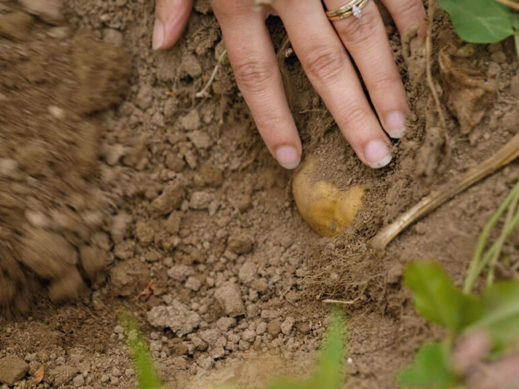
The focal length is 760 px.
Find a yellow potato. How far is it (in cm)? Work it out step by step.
Pixel: (324, 201)
Endpoints: (293, 175), (350, 223)
Size in the image = sqrt((350 - 293)^2 + (223 - 175)^2) = 75 px
Physical size: about 3.2 cm
Depth = focal length * physical size / size in the image = 760 * 3.2 / 75 = 32.4 cm
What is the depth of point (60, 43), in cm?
35.0
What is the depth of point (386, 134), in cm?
32.1
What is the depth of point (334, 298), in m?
0.31
